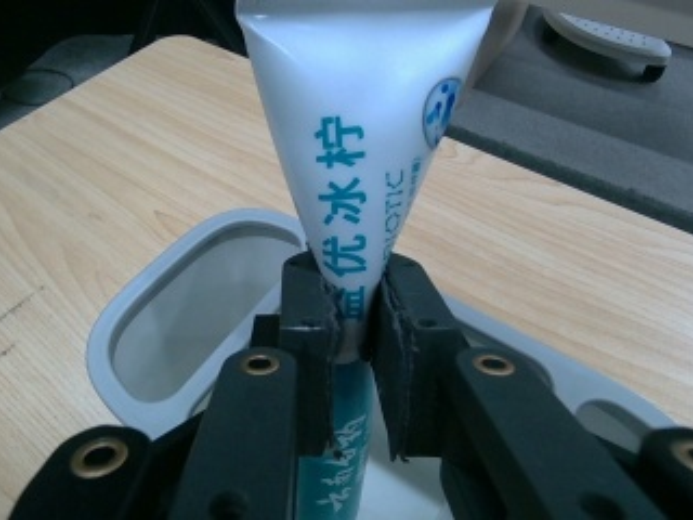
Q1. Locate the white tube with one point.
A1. (358, 131)

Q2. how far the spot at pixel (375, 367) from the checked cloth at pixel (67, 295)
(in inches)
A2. I can't spot any checked cloth.

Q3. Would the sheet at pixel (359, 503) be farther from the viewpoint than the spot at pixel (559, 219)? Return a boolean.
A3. This photo doesn't show any sheet.

